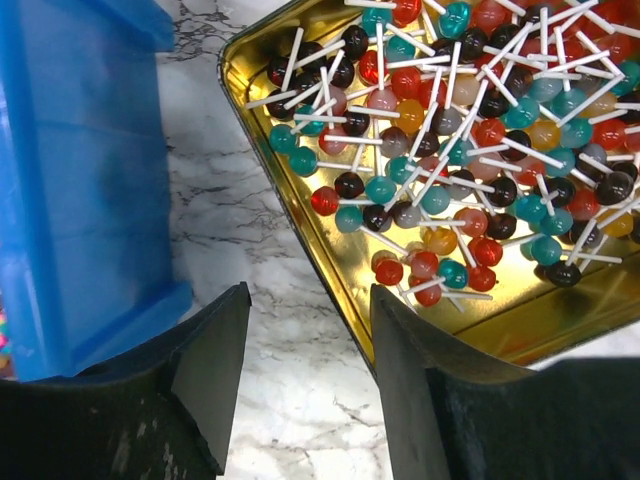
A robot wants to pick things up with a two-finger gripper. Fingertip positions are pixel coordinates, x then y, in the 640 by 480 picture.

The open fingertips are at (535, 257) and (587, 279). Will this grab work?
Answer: No

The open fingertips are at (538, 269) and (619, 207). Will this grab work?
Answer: No

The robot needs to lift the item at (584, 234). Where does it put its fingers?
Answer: [[532, 227], [623, 251]]

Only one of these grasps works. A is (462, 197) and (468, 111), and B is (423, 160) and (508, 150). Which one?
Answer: A

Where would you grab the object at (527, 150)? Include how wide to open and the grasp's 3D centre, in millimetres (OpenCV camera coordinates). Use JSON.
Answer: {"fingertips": [[467, 194], [484, 110]], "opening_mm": 39, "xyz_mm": [70, -41, 180]}

